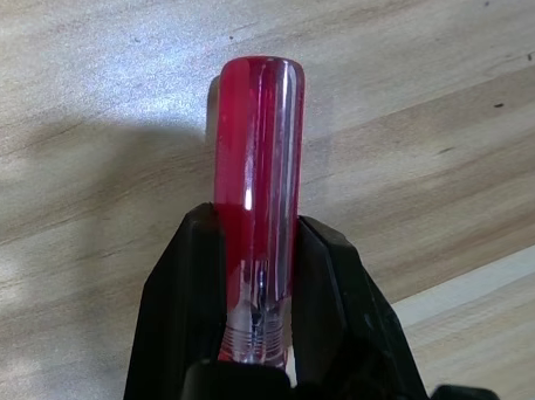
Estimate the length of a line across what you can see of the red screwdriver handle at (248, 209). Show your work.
Actual size ≈ 2.0 cm
Endpoints: (215, 208), (297, 212)
Apparent size = √((297 − 215)² + (212 − 208)²) = 82 px
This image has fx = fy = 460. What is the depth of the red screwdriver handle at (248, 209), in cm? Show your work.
Distance from the camera = focal length × actual size ÷ apparent size = 460 × 2.0 ÷ 82 = 11.2 cm
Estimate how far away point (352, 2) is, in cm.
13.0
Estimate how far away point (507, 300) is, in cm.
14.0
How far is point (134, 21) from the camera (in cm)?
12.4
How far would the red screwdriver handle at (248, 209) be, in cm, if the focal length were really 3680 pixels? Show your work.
Distance from the camera = focal length × actual size ÷ apparent size = 3680 × 2.0 ÷ 82 = 89.8 cm
